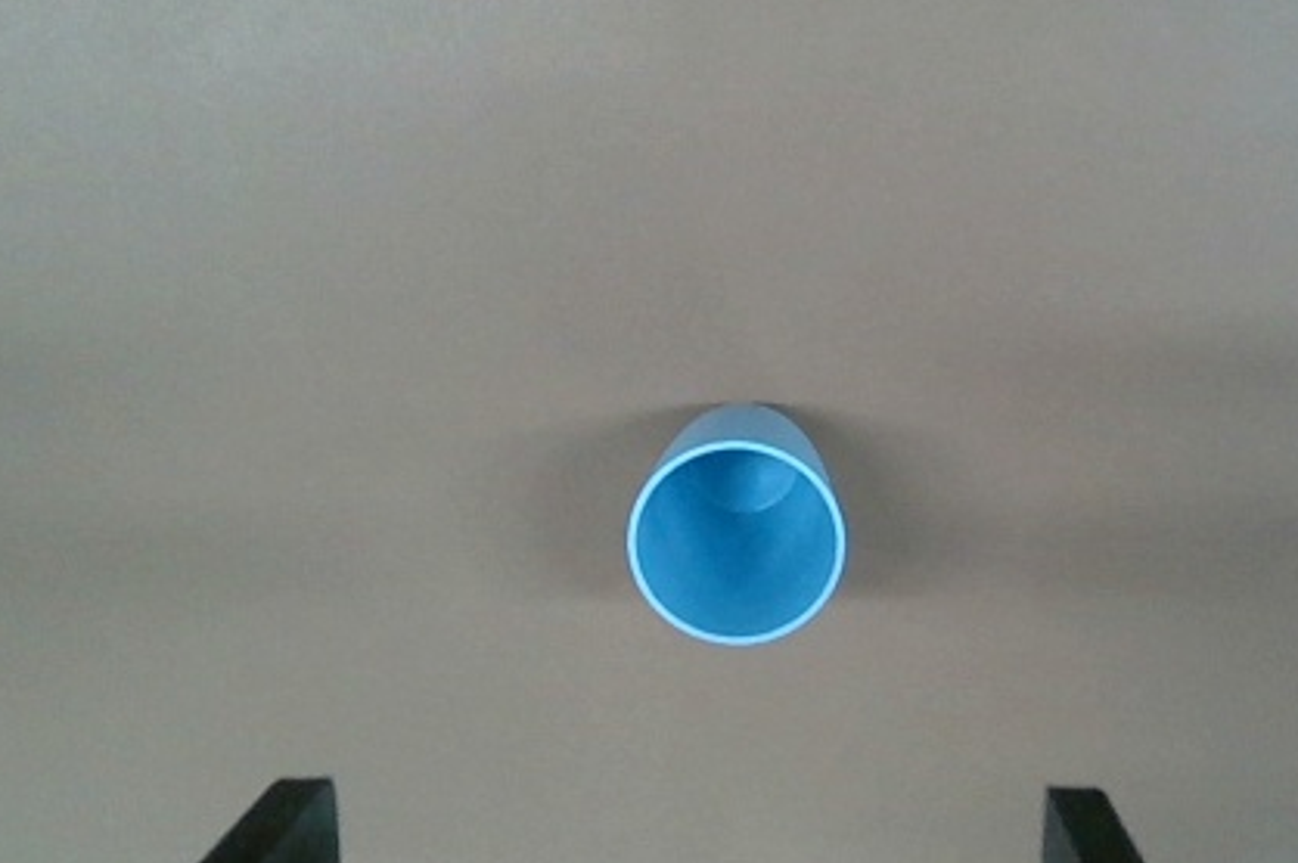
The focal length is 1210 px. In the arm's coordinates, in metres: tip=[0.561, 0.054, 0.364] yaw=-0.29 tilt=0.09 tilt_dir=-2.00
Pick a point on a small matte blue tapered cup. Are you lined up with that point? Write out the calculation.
Small matte blue tapered cup: at (734, 523)
Spot straight below the gripper: (757, 348)
Offset right in the image ≈ -0.012 m
Offset up in the image ≈ -0.076 m
Image right, in the arm's axes = (cos(yaw), sin(yaw)) = (cos(-0.29), sin(-0.29)) = (0.958, -0.286)
Image up, in the arm's axes = (-sin(yaw), cos(yaw)) = (0.286, 0.958)
Move = offset right · image right + offset up · image up = -0.012 · (0.958, -0.286) + (-0.076) · (0.286, 0.958) = (-0.033, -0.069) m
New position = tip + move = (0.561, 0.054) + (-0.033, -0.069) = (0.528, -0.015) m
Distance to move = √((-0.033)² + (-0.069)²) = 0.076 m
Lined up (within 0.02 m)? 0.076 ≥ 0.02, so no
